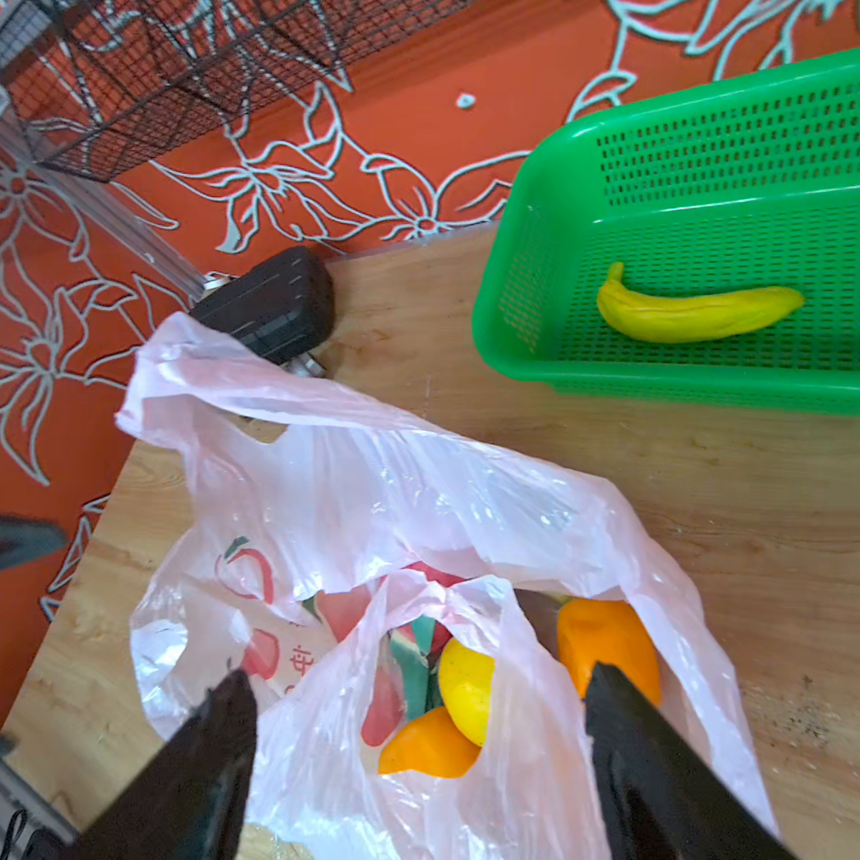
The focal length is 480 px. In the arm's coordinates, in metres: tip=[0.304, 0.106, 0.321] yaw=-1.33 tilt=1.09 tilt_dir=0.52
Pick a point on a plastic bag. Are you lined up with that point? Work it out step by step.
Plastic bag: at (474, 494)
Spot straight below the gripper: (642, 729)
Gap right in the picture ≈ -0.035 m
Gap up in the picture ≈ 0.092 m
Picture right, in the arm's axes = (cos(yaw), sin(yaw)) = (cos(-1.33), sin(-1.33)) = (0.238, -0.971)
Picture up, in the arm's axes = (-sin(yaw), cos(yaw)) = (0.971, 0.238)
Move = gap right × picture right + gap up × picture up = -0.035 × (0.238, -0.971) + 0.092 × (0.971, 0.238) = (0.081, 0.056) m
Goal = tip + move = (0.304, 0.106) + (0.081, 0.056) = (0.385, 0.162) m
Distance to move = √(0.081² + 0.056²) = 0.098 m
Lined up (within 0.02 m)? 0.098 ≥ 0.02, so no
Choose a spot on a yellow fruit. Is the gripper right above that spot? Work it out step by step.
Yellow fruit: at (465, 667)
Spot straight below the gripper: (642, 729)
Gap right in the picture ≈ -0.086 m
Gap up in the picture ≈ 0.029 m
Picture right, in the arm's axes = (cos(yaw), sin(yaw)) = (cos(-1.33), sin(-1.33)) = (0.238, -0.971)
Picture up, in the arm's axes = (-sin(yaw), cos(yaw)) = (0.971, 0.238)
Move = gap right × picture right + gap up × picture up = -0.086 × (0.238, -0.971) + 0.029 × (0.971, 0.238) = (0.008, 0.090) m
Goal = tip + move = (0.304, 0.106) + (0.008, 0.090) = (0.312, 0.196) m
Distance to move = √(0.008² + 0.090²) = 0.090 m
Lined up (within 0.02 m)? 0.090 ≥ 0.02, so no
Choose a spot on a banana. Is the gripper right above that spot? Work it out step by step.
Banana: at (709, 317)
Spot straight below the gripper: (642, 729)
Gap right in the picture ≈ 0.113 m
Gap up in the picture ≈ 0.264 m
Picture right, in the arm's axes = (cos(yaw), sin(yaw)) = (cos(-1.33), sin(-1.33)) = (0.238, -0.971)
Picture up, in the arm's axes = (-sin(yaw), cos(yaw)) = (0.971, 0.238)
Move = gap right × picture right + gap up × picture up = 0.113 × (0.238, -0.971) + 0.264 × (0.971, 0.238) = (0.283, -0.047) m
Goal = tip + move = (0.304, 0.106) + (0.283, -0.047) = (0.587, 0.059) m
Distance to move = √(0.283² + (-0.047)²) = 0.287 m
Lined up (within 0.02 m)? 0.287 ≥ 0.02, so no
